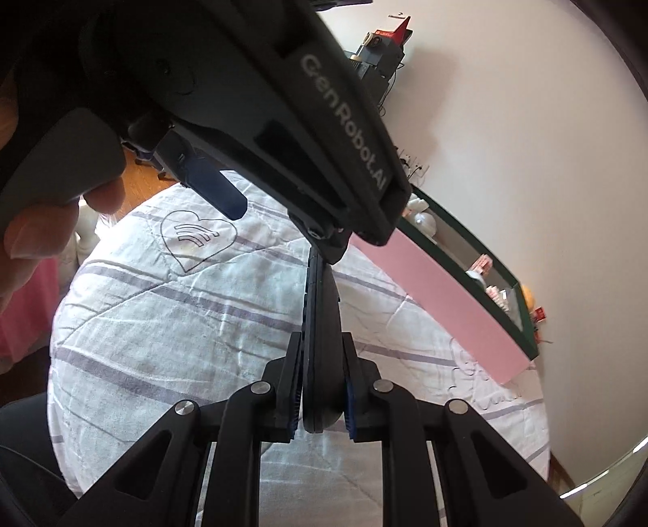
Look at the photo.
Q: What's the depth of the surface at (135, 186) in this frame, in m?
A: ~1.25 metres
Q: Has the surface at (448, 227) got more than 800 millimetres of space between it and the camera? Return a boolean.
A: false
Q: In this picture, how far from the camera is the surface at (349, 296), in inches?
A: ~8 inches
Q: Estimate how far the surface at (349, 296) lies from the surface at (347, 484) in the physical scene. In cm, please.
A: ~14 centimetres
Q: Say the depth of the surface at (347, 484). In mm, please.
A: ~93 millimetres
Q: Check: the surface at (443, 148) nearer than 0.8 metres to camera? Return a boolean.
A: false
